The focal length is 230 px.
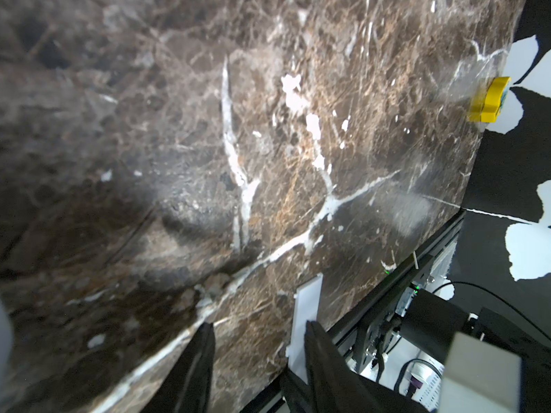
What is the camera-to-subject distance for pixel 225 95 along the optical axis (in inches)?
3.18

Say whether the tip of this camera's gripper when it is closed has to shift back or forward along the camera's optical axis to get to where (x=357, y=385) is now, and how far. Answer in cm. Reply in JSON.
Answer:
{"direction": "back", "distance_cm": 3.0}

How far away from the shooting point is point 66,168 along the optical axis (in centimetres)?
5.6

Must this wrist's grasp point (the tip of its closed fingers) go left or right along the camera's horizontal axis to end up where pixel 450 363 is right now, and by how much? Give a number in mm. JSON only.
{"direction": "right", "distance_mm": 78}

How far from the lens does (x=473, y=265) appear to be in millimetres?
528

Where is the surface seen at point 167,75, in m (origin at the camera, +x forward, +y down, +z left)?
(0.066, -0.037, 0.033)

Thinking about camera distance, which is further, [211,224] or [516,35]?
[516,35]

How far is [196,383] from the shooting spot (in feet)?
0.23

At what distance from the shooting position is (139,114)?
64 millimetres

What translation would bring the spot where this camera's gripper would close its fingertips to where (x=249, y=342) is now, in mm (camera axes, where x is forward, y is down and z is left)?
(37, 25, 7)

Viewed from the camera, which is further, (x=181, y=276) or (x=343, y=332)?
(x=343, y=332)

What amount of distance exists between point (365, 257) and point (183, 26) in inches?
8.13

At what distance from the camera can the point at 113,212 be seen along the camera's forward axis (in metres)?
0.07

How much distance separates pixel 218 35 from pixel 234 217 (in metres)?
0.06

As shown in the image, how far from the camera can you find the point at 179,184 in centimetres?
7.9

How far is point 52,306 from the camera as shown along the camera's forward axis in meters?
0.06

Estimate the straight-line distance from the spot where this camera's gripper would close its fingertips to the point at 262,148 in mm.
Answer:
72

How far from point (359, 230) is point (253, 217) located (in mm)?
114

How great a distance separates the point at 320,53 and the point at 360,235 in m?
0.13

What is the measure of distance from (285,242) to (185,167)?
0.07 m

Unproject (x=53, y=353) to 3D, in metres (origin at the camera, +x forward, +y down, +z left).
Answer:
(0.066, 0.042, 0.068)

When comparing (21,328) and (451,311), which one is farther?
(451,311)

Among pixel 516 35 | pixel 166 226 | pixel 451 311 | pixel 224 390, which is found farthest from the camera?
pixel 516 35

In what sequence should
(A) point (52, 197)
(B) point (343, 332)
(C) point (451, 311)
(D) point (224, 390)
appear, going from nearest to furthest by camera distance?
(A) point (52, 197)
(D) point (224, 390)
(B) point (343, 332)
(C) point (451, 311)

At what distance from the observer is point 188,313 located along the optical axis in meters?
0.10

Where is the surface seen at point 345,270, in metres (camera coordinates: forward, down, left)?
(0.196, 0.049, -0.056)

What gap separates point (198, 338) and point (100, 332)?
0.03 metres
